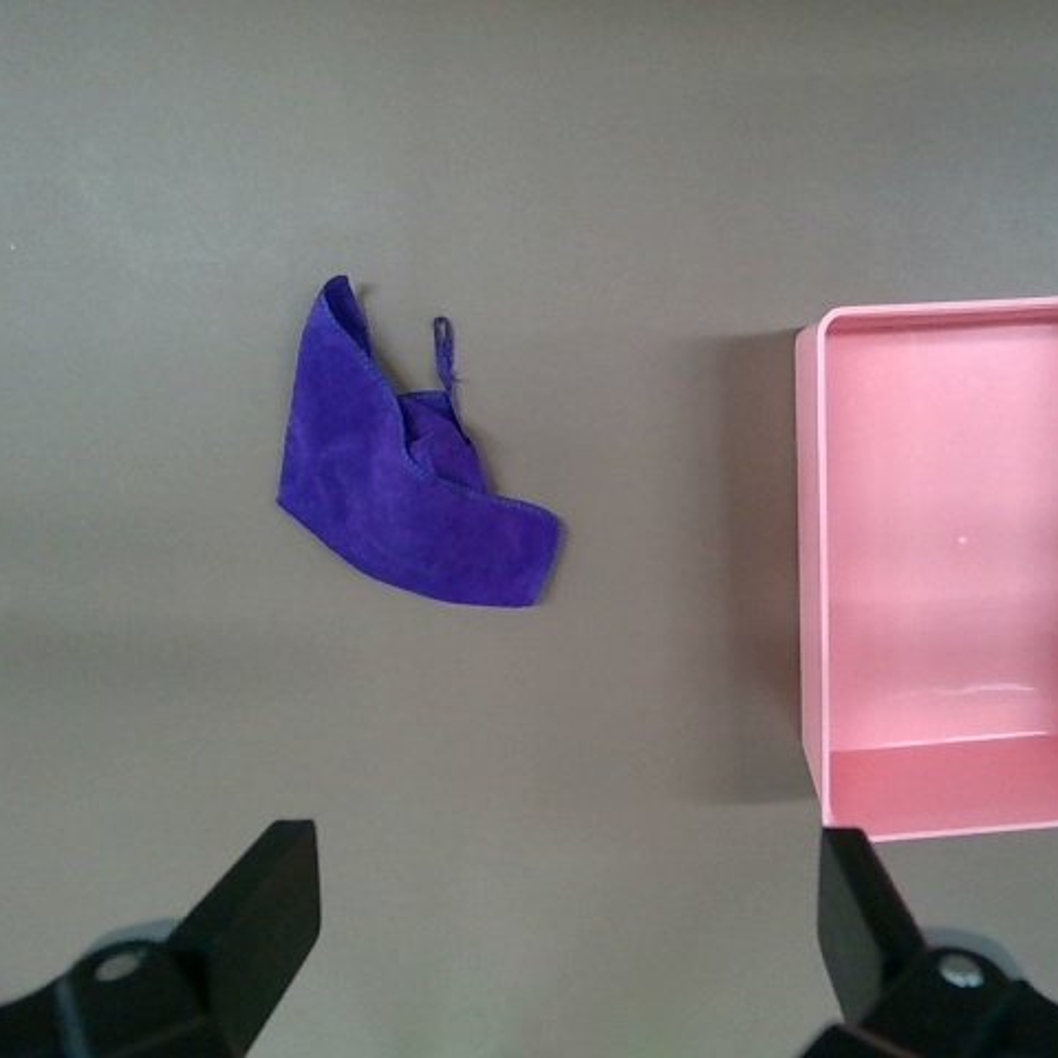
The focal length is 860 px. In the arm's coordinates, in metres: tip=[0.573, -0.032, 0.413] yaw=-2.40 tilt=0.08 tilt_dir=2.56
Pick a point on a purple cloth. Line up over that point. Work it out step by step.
Purple cloth: pixel (406, 483)
Going straight down, the gripper lands at: (598, 500)
Offset right in the picture ≈ -0.120 m
Offset up in the picture ≈ 0.017 m
Picture right, in the arm's axes = (cos(yaw), sin(yaw)) = (cos(-2.40), sin(-2.40)) = (-0.737, -0.675)
Picture up, in the arm's axes = (-sin(yaw), cos(yaw)) = (0.675, -0.737)
Move = offset right * picture right + offset up * picture up = -0.120 * (-0.737, -0.675) + 0.017 * (0.675, -0.737) = (0.100, 0.068) m
Goal = tip + move = (0.573, -0.032) + (0.100, 0.068) = (0.673, 0.036) m
Length of the move = sqrt(0.100^2 + 0.068^2) = 0.121 m
Lined up to begin with (within 0.02 m)? 0.121 >= 0.02, so no
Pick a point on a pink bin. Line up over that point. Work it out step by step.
Pink bin: pixel (810, 552)
Going straight down, the gripper lands at: (598, 500)
Offset right in the picture ≈ 0.133 m
Offset up in the picture ≈ -0.027 m
Picture right, in the arm's axes = (cos(yaw), sin(yaw)) = (cos(-2.40), sin(-2.40)) = (-0.737, -0.675)
Picture up, in the arm's axes = (-sin(yaw), cos(yaw)) = (0.675, -0.737)
Move = offset right * picture right + offset up * picture up = 0.133 * (-0.737, -0.675) + (-0.027) * (0.675, -0.737) = (-0.116, -0.070) m
Goal = tip + move = (0.573, -0.032) + (-0.116, -0.070) = (0.457, -0.102) m
Length of the move = sqrt((-0.116)^2 + (-0.070)^2) = 0.135 m
Lined up to begin with (within 0.02 m)? 0.135 >= 0.02, so no
